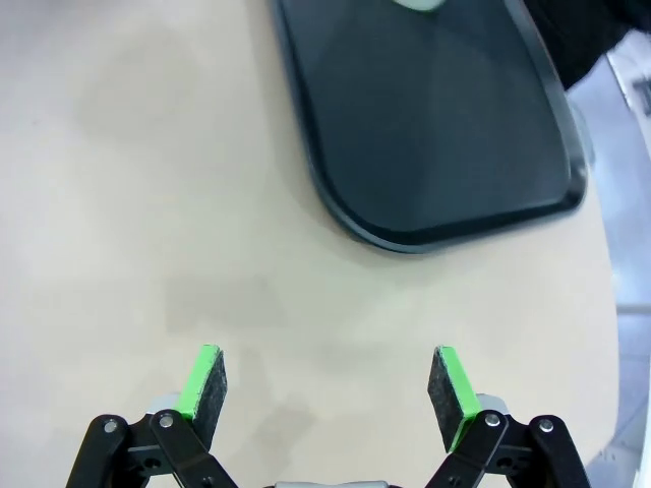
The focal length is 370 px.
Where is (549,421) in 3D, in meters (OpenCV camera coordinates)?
(0.063, 0.048, 0.083)

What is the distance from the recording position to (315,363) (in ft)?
0.635

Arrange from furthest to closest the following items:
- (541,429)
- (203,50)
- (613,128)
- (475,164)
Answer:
1. (613,128)
2. (475,164)
3. (203,50)
4. (541,429)

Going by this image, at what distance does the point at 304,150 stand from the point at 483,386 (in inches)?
7.66

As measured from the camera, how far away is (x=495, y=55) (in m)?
0.264

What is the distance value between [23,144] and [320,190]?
6.96 inches

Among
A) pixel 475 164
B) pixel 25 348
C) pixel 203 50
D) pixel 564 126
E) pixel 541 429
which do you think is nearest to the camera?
pixel 541 429

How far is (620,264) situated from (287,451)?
7.634ft

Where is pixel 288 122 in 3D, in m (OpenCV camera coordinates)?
(-0.022, -0.076, 0.202)

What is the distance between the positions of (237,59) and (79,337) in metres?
0.180

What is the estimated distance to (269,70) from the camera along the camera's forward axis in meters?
0.201

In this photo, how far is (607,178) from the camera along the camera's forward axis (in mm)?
1711

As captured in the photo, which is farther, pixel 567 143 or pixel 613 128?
pixel 613 128

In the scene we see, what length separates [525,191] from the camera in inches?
10.01

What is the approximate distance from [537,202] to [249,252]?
0.733 ft

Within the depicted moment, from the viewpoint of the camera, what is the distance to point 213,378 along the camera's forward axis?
0.122m

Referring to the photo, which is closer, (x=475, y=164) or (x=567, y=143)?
(x=475, y=164)

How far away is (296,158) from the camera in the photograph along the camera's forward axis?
20.2 cm

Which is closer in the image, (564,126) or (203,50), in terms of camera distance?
(203,50)

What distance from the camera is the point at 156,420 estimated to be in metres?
0.091

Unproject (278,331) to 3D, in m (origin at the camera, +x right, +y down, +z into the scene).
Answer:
(-0.025, 0.041, 0.189)

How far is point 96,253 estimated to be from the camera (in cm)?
16.3

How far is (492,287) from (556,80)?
22.3 cm
